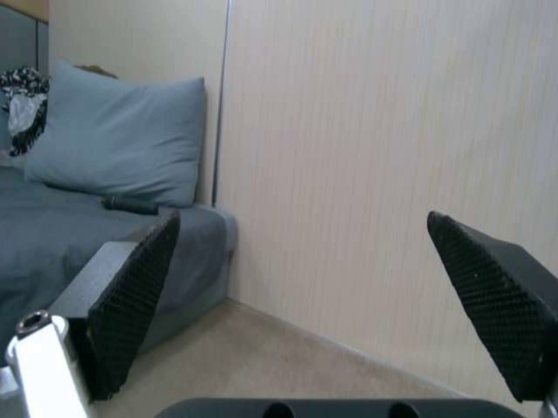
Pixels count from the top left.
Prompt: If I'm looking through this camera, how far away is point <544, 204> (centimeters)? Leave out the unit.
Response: 78.9

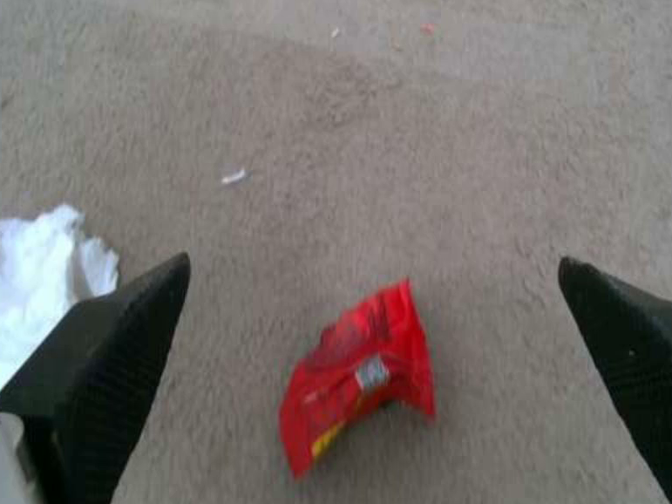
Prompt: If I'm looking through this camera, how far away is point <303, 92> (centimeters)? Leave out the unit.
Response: 26.7

